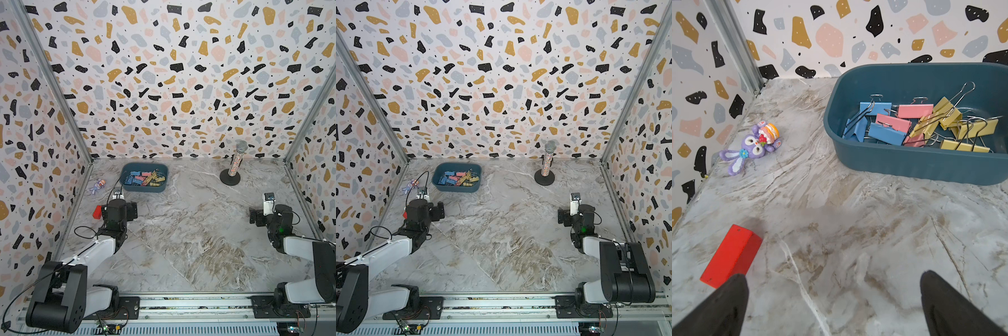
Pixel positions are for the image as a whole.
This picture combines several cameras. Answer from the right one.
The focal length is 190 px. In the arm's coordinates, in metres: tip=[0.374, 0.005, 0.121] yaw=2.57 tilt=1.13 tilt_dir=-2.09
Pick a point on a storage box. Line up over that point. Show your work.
Storage box: pixel (943, 171)
Spot straight below the gripper: (847, 304)
Offset right in the image: about 0.120 m
Offset up in the image: about 0.119 m
Image right, in the arm's axes = (cos(yaw), sin(yaw)) = (cos(2.57), sin(2.57)) = (-0.841, 0.541)
Image up, in the arm's axes = (-sin(yaw), cos(yaw)) = (-0.541, -0.841)
Move = offset right * image right + offset up * image up = 0.120 * (-0.841, 0.541) + 0.119 * (-0.541, -0.841) = (-0.165, -0.035) m
New position = tip + move = (0.374, 0.005) + (-0.165, -0.035) = (0.209, -0.030) m
Length of the move = sqrt((-0.165)^2 + (-0.035)^2) = 0.169 m
Lined up before moving (within 0.02 m)? 0.169 >= 0.02, so no
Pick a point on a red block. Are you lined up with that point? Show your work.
Red block: pixel (733, 256)
Spot straight below the gripper: (847, 304)
Offset right in the image: about -0.115 m
Offset up in the image: about 0.039 m
Image right, in the arm's axes = (cos(yaw), sin(yaw)) = (cos(2.57), sin(2.57)) = (-0.841, 0.541)
Image up, in the arm's axes = (-sin(yaw), cos(yaw)) = (-0.541, -0.841)
Move = offset right * image right + offset up * image up = -0.115 * (-0.841, 0.541) + 0.039 * (-0.541, -0.841) = (0.076, -0.095) m
New position = tip + move = (0.374, 0.005) + (0.076, -0.095) = (0.450, -0.090) m
Length of the move = sqrt(0.076^2 + (-0.095)^2) = 0.122 m
Lined up (within 0.02 m)? 0.122 >= 0.02, so no
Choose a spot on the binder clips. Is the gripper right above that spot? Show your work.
Binder clips: pixel (917, 124)
Spot straight below the gripper: (847, 304)
Offset right in the image: about 0.120 m
Offset up in the image: about 0.219 m
Image right, in the arm's axes = (cos(yaw), sin(yaw)) = (cos(2.57), sin(2.57)) = (-0.841, 0.541)
Image up, in the arm's axes = (-sin(yaw), cos(yaw)) = (-0.541, -0.841)
Move = offset right * image right + offset up * image up = 0.120 * (-0.841, 0.541) + 0.219 * (-0.541, -0.841) = (-0.219, -0.119) m
New position = tip + move = (0.374, 0.005) + (-0.219, -0.119) = (0.155, -0.114) m
Length of the move = sqrt((-0.219)^2 + (-0.119)^2) = 0.249 m
Lined up (within 0.02 m)? 0.249 >= 0.02, so no
